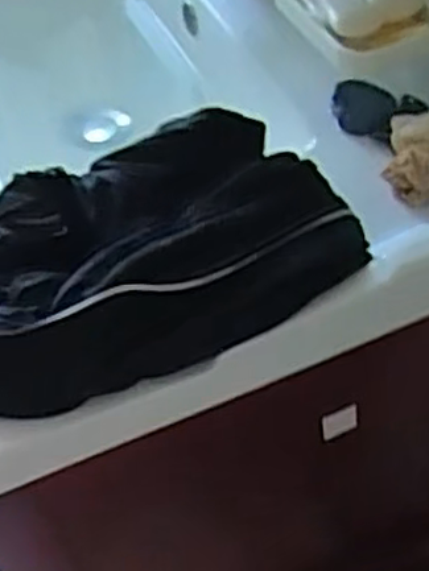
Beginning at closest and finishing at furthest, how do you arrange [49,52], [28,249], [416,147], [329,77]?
[28,249], [416,147], [329,77], [49,52]

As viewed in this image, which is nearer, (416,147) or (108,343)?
(108,343)

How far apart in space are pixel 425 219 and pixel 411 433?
0.293 m

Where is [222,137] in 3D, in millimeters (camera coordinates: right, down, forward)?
(5, -89, 551)

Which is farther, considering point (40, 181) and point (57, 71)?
point (57, 71)

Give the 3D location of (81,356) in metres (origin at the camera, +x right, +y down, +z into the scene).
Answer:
(-0.071, 0.038, 0.477)

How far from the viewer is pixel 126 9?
41.26 inches

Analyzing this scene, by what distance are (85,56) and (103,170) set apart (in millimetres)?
581

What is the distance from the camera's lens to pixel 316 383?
79.3cm

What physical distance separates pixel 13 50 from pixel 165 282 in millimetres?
678

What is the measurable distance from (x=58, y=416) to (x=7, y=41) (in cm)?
69.3

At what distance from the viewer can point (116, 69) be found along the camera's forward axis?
1.106 metres

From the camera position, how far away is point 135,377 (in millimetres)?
491

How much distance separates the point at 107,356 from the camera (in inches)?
18.91

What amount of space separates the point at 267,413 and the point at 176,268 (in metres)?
0.351

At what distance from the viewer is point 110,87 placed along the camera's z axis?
44.29 inches

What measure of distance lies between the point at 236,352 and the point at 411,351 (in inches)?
12.69

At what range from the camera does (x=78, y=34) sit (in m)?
1.057

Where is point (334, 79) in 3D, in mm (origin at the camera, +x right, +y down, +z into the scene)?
(90, -151, 670)

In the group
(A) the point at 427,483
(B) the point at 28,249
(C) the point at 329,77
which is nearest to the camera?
(B) the point at 28,249

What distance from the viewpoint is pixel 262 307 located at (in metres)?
0.495

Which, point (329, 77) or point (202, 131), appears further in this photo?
point (329, 77)

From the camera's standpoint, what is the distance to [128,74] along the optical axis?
1108 mm
